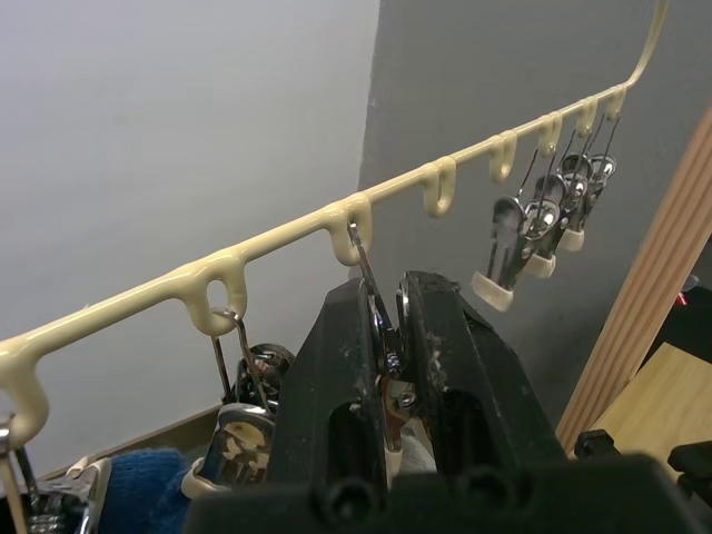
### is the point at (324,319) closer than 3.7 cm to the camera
nope

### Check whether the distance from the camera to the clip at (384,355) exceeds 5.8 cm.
yep

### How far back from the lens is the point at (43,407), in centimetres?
9.2 cm

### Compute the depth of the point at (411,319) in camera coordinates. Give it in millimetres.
86 mm

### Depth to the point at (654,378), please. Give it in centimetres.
47.4 cm

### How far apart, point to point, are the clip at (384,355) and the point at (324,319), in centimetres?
1.6 cm

